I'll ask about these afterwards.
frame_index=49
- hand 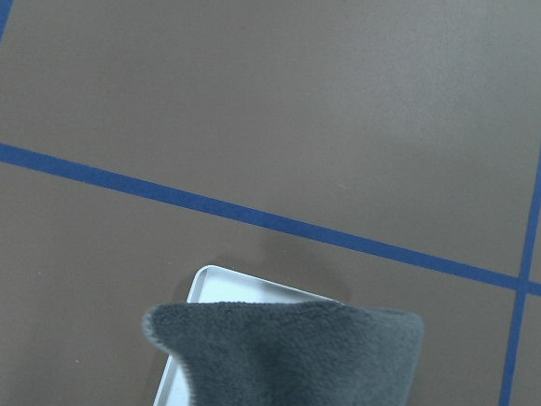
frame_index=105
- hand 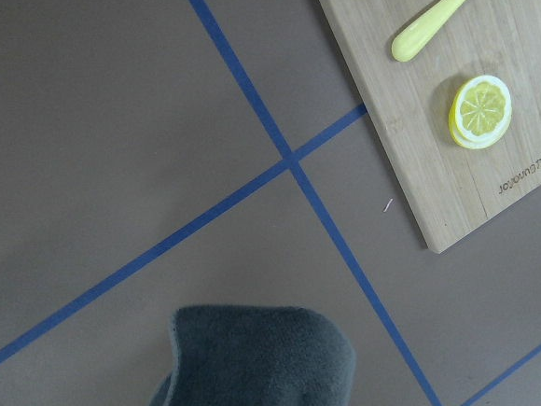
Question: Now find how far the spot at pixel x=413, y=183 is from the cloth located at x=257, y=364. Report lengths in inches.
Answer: 11.6 inches

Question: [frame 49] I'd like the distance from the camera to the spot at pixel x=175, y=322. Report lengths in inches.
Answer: 7.6 inches

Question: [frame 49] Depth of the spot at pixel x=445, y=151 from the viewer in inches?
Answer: 12.9 inches

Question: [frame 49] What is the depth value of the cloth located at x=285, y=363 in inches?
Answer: 7.0 inches

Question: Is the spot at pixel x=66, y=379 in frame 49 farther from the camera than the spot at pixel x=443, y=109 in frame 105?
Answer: No

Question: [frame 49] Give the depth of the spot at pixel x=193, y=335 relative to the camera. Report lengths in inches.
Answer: 7.4 inches

